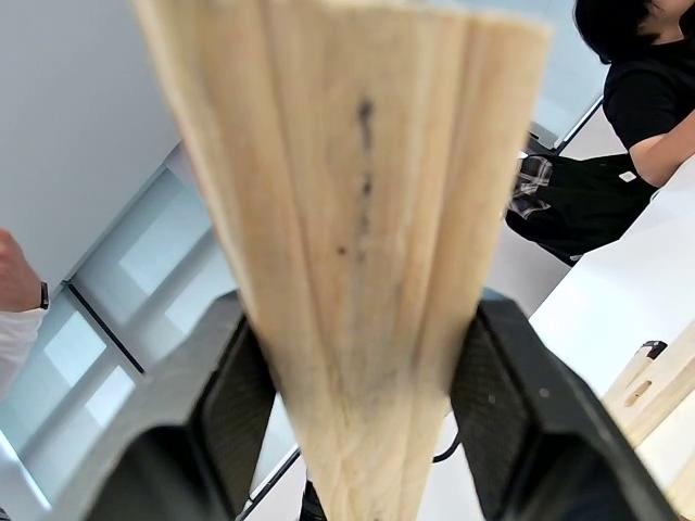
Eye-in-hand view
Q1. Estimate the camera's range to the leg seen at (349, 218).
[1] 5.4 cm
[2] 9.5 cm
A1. 1

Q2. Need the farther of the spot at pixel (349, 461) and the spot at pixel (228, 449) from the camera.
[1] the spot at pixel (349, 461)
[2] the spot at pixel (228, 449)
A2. 1

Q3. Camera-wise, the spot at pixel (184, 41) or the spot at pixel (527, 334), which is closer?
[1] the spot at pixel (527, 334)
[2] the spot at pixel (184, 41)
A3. 2

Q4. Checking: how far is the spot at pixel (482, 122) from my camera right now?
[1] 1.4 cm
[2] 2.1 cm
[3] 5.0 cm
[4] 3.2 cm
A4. 3

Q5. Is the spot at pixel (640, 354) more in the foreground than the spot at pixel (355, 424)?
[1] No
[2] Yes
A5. 1

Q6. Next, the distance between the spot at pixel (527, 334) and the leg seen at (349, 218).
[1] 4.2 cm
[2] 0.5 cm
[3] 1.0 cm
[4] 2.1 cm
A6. 1

